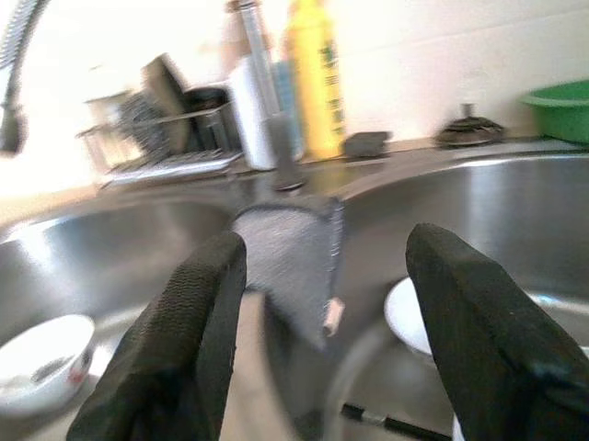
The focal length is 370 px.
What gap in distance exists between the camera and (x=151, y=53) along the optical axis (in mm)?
491

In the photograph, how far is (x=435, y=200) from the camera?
0.384 metres

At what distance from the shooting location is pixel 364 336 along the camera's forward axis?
0.372 meters

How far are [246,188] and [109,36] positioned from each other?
28.5 centimetres

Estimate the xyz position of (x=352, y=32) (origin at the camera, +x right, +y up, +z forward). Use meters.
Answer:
(0.066, 0.214, 0.434)

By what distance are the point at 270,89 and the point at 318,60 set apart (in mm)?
84

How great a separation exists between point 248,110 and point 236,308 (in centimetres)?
38.6

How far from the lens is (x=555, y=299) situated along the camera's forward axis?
1.266 feet

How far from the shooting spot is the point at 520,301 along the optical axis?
0.206ft

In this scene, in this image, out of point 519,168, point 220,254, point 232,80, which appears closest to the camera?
point 220,254

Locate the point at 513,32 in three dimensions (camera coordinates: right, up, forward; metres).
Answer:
(0.239, 0.201, 0.407)

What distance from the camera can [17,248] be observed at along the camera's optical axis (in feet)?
1.484

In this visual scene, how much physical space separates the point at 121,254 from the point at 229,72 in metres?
0.277

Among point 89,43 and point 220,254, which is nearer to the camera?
point 220,254

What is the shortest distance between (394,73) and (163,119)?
285 mm

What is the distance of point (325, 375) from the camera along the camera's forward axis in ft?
1.108

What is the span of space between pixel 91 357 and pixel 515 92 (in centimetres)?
58.3

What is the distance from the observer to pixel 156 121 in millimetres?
458

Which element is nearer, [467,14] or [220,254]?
[220,254]

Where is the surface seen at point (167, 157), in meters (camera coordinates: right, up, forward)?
(-0.167, 0.076, 0.487)

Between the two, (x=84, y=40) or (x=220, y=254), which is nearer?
(x=220, y=254)

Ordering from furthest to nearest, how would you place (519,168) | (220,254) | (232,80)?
1. (232,80)
2. (519,168)
3. (220,254)

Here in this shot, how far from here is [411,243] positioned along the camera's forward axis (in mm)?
99
